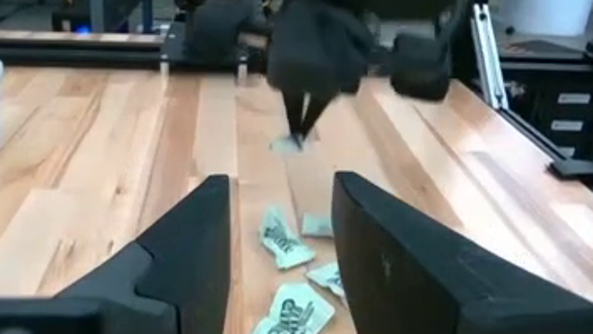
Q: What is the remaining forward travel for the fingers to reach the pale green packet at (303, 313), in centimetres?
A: 16.8
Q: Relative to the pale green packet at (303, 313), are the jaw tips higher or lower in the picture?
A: higher
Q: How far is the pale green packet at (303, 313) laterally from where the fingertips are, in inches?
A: right: 1.1
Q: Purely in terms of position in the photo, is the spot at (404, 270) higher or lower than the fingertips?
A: lower
